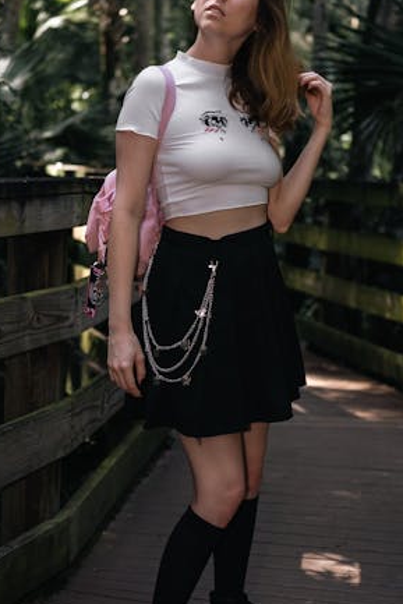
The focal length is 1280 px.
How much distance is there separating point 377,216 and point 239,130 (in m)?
6.80

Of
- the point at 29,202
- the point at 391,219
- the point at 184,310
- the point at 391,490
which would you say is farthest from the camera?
the point at 391,219

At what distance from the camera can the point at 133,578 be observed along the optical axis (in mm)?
4086

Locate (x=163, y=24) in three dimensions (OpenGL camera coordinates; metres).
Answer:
(-0.54, 3.99, -18.19)

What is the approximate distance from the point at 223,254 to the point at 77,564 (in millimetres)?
1577

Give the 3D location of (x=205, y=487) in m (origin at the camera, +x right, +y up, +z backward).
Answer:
(0.01, -0.43, -3.02)

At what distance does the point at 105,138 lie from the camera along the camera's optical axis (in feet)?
35.4

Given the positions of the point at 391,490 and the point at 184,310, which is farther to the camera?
the point at 391,490

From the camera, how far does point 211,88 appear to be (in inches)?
120

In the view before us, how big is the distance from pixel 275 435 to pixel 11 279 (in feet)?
9.72

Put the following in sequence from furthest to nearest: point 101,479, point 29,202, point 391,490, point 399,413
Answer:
point 399,413 > point 391,490 > point 101,479 > point 29,202

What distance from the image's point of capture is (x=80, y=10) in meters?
19.5

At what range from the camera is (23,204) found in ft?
11.6

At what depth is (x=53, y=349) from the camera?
12.7 feet

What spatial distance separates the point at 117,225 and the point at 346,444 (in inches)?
140

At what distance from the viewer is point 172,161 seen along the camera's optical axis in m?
2.96

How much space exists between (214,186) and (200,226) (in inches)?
4.1

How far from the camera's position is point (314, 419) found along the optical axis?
703 cm

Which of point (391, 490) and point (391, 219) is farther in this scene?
point (391, 219)

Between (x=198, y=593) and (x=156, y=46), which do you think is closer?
(x=198, y=593)

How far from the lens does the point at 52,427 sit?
385 centimetres

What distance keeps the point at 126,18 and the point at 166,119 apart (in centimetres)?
1431

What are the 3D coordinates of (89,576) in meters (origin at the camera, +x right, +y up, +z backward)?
(-0.35, -0.86, -4.09)
